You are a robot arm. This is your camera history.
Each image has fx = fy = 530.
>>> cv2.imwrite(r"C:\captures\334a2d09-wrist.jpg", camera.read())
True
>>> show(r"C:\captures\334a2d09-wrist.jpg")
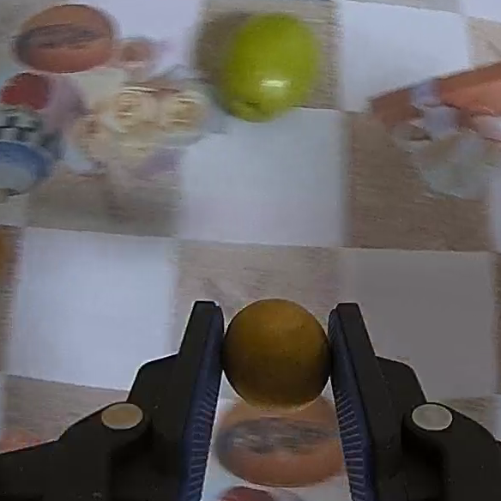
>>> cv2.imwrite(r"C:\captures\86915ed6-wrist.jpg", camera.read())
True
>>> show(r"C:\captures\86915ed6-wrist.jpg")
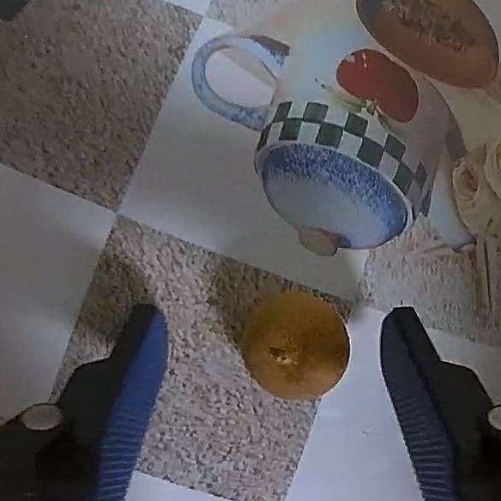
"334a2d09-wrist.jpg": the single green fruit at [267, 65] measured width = 4 cm
